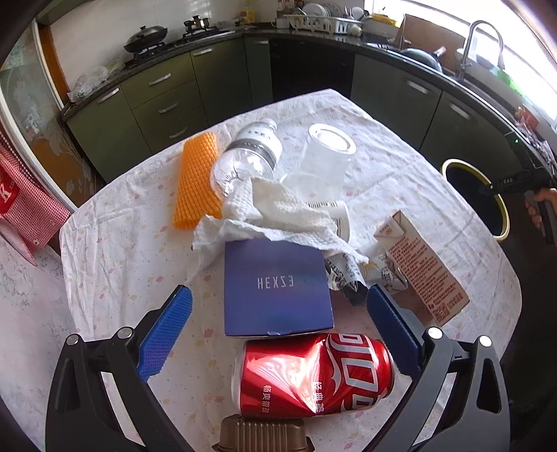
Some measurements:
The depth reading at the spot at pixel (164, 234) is 0.23 meters.
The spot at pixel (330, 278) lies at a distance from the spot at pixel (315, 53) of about 1.06 meters.
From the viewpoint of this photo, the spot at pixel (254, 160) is 0.19 meters away.
